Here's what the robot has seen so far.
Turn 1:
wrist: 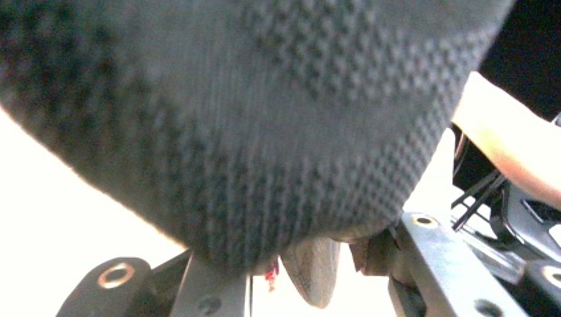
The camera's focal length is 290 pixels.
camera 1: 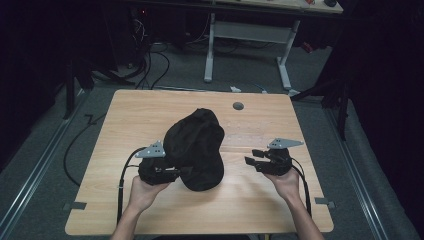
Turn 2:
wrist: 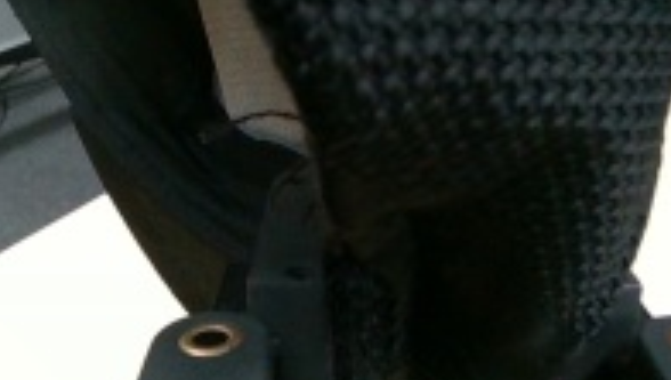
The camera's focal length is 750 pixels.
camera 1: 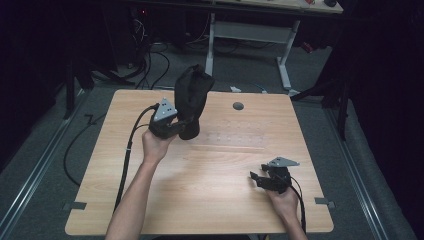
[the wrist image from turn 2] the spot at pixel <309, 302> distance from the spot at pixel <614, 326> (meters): 0.031
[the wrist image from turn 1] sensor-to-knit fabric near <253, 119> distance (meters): 0.049
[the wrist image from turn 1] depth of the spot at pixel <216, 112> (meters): 0.046
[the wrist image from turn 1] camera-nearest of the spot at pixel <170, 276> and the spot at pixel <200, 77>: spot at pixel <200, 77>
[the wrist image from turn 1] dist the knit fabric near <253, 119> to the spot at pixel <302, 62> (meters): 0.012
